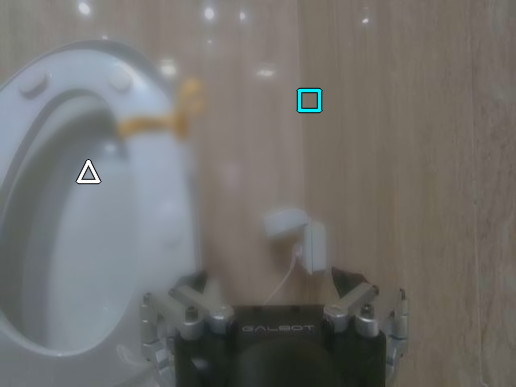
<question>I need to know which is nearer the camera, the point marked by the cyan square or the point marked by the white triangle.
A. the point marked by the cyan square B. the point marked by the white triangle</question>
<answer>B</answer>
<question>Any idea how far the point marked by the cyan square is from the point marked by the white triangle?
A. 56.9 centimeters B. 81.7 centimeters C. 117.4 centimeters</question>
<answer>A</answer>
